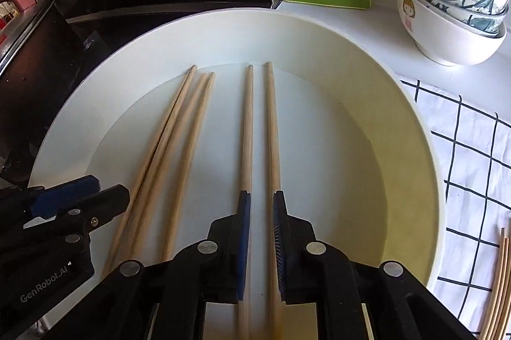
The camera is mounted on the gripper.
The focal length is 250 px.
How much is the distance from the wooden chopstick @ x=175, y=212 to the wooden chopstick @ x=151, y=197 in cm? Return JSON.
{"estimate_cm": 2.5}
